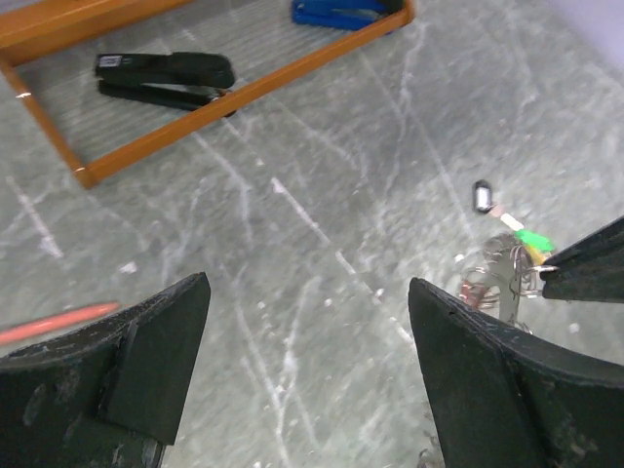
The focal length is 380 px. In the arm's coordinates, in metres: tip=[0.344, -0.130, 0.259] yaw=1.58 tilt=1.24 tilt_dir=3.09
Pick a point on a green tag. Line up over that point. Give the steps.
Green tag: pixel (527, 236)
Where the gripper would land: (273, 343)
Gap right in the image ≈ 0.313 m
Gap up in the image ≈ 0.136 m
Image right, in the arm's axes = (cos(yaw), sin(yaw)) = (cos(1.58), sin(1.58)) = (-0.009, 1.000)
Image up, in the arm's axes = (-sin(yaw), cos(yaw)) = (-1.000, -0.009)
Move = gap right × image right + gap up × image up = 0.313 × (-0.009, 1.000) + 0.136 × (-1.000, -0.009) = (-0.139, 0.312) m
New position = tip + move = (0.344, -0.130) + (-0.139, 0.312) = (0.205, 0.182) m
Length of the move = √((-0.139)² + 0.312²) = 0.342 m
Lined up to begin with (within 0.02 m)? 0.342 ≥ 0.02, so no
